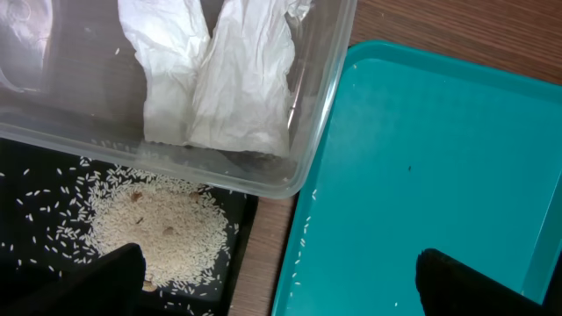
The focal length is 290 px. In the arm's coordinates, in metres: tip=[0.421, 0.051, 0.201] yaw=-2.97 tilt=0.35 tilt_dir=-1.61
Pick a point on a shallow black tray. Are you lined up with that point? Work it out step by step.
Shallow black tray: pixel (22, 156)
Where the gripper would land: (268, 191)
Offset right in the picture ≈ -0.238 m
Offset up in the picture ≈ 0.013 m
Picture right, in the arm's axes = (cos(yaw), sin(yaw)) = (cos(-2.97), sin(-2.97)) = (-0.985, -0.171)
Picture up, in the arm's axes = (-sin(yaw), cos(yaw)) = (0.171, -0.985)
Move = offset right × picture right + offset up × picture up = -0.238 × (-0.985, -0.171) + 0.013 × (0.171, -0.985) = (0.237, 0.028) m
New position = tip + move = (0.421, 0.051) + (0.237, 0.028) = (0.658, 0.079) m
Length of the move = √(0.237² + 0.028²) = 0.239 m
Lined up (within 0.02 m)? 0.239 ≥ 0.02, so no
